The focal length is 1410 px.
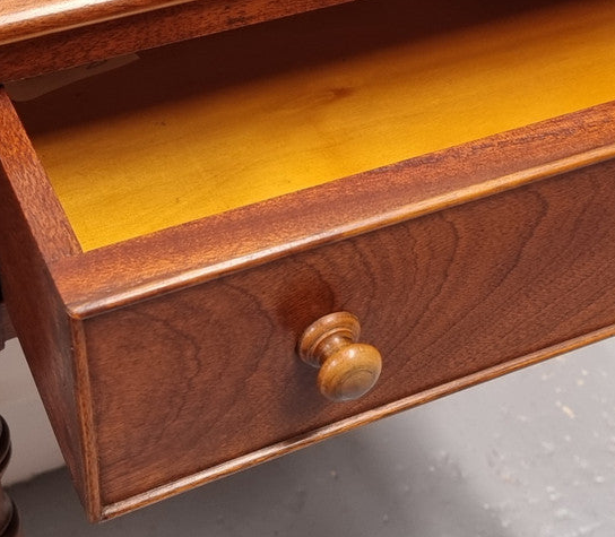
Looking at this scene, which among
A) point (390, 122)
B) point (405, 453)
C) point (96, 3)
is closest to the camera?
point (96, 3)

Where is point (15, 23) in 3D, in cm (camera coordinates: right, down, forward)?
(-10, -9, 49)

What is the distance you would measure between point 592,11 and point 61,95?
272 mm

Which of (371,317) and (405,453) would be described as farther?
(405,453)

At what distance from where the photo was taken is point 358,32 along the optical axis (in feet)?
2.31

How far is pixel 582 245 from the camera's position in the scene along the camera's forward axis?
21.7 inches

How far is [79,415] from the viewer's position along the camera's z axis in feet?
1.59

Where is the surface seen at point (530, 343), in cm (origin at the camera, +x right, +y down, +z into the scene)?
(9, 3, 58)

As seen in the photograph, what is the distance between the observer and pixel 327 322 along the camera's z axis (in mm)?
504

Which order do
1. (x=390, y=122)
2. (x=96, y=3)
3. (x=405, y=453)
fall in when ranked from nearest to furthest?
1. (x=96, y=3)
2. (x=390, y=122)
3. (x=405, y=453)

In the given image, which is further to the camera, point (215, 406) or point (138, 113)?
point (138, 113)

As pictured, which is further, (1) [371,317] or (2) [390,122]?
(2) [390,122]

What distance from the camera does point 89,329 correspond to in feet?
1.48

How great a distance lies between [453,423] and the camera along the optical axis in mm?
1169

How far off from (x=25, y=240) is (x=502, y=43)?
30 centimetres

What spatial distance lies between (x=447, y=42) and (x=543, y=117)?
0.25 feet

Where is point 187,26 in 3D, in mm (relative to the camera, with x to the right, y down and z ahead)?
(-47, -93, 541)

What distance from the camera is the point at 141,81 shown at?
66cm

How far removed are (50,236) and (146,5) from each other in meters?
0.10

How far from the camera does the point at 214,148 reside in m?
0.62

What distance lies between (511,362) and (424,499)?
55 centimetres

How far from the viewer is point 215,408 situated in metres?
0.52

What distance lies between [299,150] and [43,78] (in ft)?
0.42
